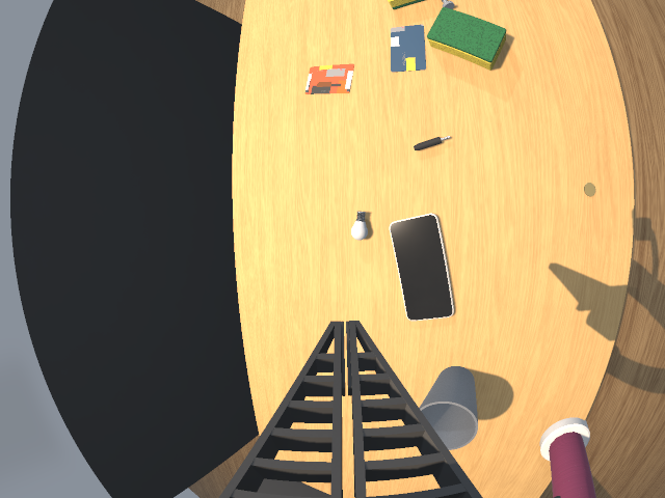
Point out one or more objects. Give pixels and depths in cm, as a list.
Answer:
- cup [451,416]: 33.7 cm
- plug [429,143]: 34.8 cm
- sponge [467,37]: 27.7 cm
- bulb [360,226]: 40.2 cm
- coin [589,189]: 25.5 cm
- card [407,49]: 34.5 cm

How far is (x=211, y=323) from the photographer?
0.653 m

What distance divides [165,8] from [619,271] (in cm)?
98.6

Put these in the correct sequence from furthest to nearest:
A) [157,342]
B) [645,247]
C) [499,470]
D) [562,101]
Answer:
[645,247]
[157,342]
[499,470]
[562,101]

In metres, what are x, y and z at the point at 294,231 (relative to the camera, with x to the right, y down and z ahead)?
(-0.065, -0.029, 0.484)

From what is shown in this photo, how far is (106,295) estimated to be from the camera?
0.416 m

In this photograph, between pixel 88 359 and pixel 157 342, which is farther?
pixel 157 342

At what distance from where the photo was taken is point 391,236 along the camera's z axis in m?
0.394

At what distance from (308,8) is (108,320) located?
2.331ft

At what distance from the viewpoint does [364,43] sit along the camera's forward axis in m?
0.375

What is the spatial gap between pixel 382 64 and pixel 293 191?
256 mm

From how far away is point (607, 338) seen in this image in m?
0.254

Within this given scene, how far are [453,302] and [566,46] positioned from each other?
41.7 cm

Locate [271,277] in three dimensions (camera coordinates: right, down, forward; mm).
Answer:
(-113, 53, 523)

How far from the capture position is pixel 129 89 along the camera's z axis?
406 millimetres

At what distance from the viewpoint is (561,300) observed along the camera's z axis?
29.1 centimetres

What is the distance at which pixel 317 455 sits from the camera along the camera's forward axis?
0.541m

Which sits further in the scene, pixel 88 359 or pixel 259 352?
pixel 259 352
